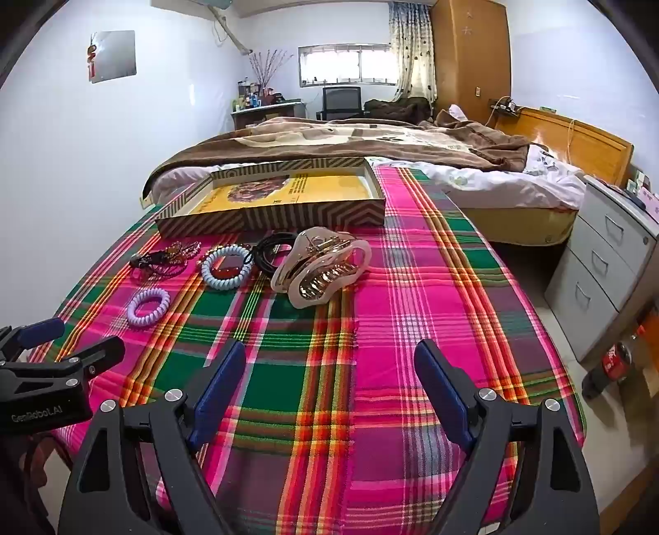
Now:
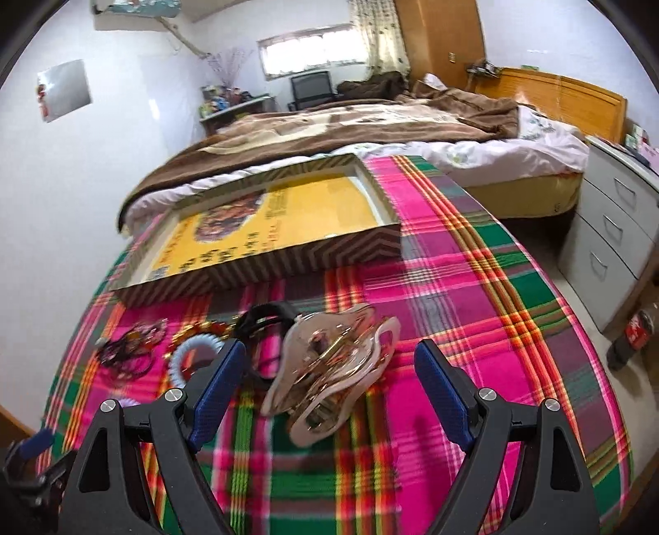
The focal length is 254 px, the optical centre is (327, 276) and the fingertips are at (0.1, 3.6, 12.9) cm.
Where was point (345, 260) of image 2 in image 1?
[343, 221]
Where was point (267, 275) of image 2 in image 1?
[286, 224]
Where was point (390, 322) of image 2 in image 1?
[363, 243]
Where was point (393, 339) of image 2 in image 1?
[365, 260]
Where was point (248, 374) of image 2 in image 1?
[262, 271]
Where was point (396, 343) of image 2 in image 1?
[367, 266]
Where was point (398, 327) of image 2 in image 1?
[369, 252]
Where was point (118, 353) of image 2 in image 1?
[153, 260]
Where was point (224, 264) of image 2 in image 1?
[256, 208]
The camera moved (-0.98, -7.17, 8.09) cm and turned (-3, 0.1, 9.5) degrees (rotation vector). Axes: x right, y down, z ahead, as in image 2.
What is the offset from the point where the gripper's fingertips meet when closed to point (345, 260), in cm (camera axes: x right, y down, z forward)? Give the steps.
In image 1: (343, 221)
Lens distortion: small
With the camera's turn undone = (343, 221) rotated by (3, -0.1, -9.5) degrees = (332, 205)
Shift in y = 205 - 260 = -55 px
Pixels from centre = 205 - 276 = -71 px
Depth = (focal length × move down - pixels from centre × move ahead) / shift = (254 × (-7.17) - (-71) × 8.09) / (-55) = (-1821.18 - (-574.39)) / (-55) = -1246.79 / (-55) = 22.7 cm
Right of the camera = (x - centre x) × depth / focal length = (345 - 327) × 22.7 / 254 = 1.6 cm
Down from the camera = (y - centre y) × depth / focal length = (260 - 276) × 22.7 / 254 = -1.4 cm
Offset = (right, down, depth) - fingertips = (1.6, -1.4, 22.7) - (0.1, 3.6, 12.9) = (1.5, -5.0, 9.8) cm
Between the fingers? no
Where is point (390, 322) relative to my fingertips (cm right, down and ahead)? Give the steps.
In image 1: (363, 243)
Lens distortion: small
With the camera's turn undone = (363, 243) rotated by (3, -0.1, -9.5) degrees = (356, 224)
Shift in y = 224 - 322 = -98 px
Pixels from centre = 224 - 276 = -52 px
Depth = (focal length × move down - pixels from centre × move ahead) / shift = (254 × (-7.17) - (-52) × 8.09) / (-98) = (-1821.18 - (-420.68)) / (-98) = -1400.5 / (-98) = 14.3 cm
Right of the camera ≈ 3.7 cm
Down from the camera ≈ 2.7 cm
Offset = (right, down, depth) - fingertips = (3.7, 2.7, 14.3) - (0.1, 3.6, 12.9) = (3.6, -0.9, 1.4) cm
Between the fingers? no
